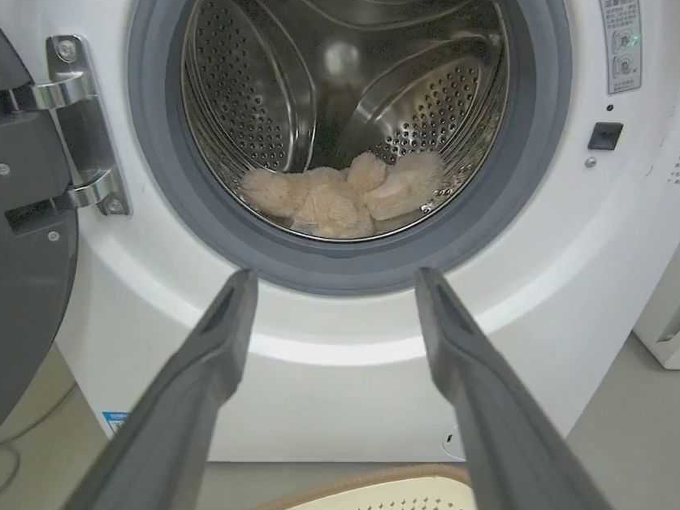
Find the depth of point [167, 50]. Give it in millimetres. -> 286
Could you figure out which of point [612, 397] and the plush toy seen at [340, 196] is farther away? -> point [612, 397]
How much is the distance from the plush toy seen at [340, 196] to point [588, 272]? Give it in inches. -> 11.1
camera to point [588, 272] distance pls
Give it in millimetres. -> 366
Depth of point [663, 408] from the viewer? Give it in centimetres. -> 65.5
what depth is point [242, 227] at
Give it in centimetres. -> 41.1
